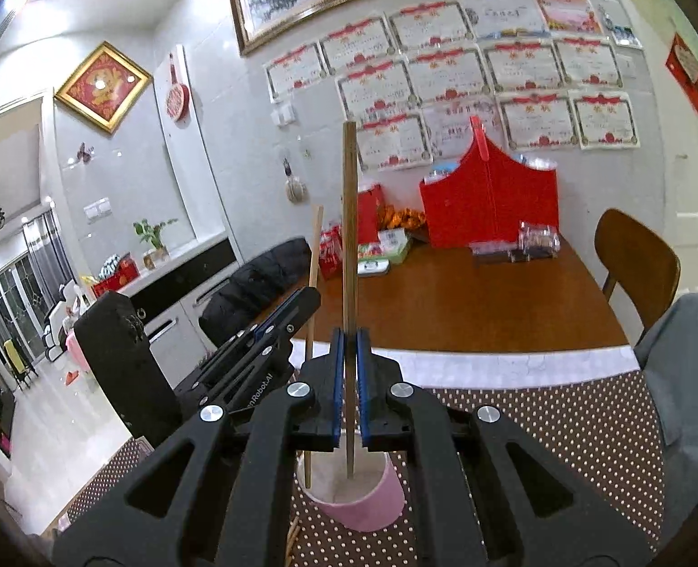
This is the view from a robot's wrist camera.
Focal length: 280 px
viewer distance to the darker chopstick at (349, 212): 4.6 inches
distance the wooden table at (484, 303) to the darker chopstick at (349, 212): 19.1 inches
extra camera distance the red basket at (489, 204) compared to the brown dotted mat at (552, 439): 17.4 inches
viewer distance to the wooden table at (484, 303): 20.1 inches
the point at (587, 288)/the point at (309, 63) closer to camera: The point at (587, 288)
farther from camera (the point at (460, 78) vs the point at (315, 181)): The point at (315, 181)
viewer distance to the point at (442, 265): 28.1 inches
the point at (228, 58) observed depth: 35.5 inches
